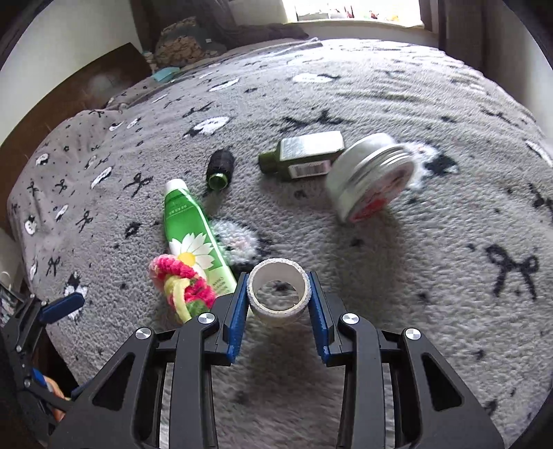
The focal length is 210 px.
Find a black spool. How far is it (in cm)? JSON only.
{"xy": [219, 168], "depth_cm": 19.5}
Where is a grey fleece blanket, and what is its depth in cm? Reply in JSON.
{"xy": [397, 276], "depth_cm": 12.2}
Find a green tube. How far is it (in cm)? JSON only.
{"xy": [192, 228], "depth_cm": 18.2}
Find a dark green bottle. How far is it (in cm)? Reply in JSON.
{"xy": [304, 155], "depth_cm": 17.4}
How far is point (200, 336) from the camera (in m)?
0.066
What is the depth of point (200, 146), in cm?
28.6
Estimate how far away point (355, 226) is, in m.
0.154
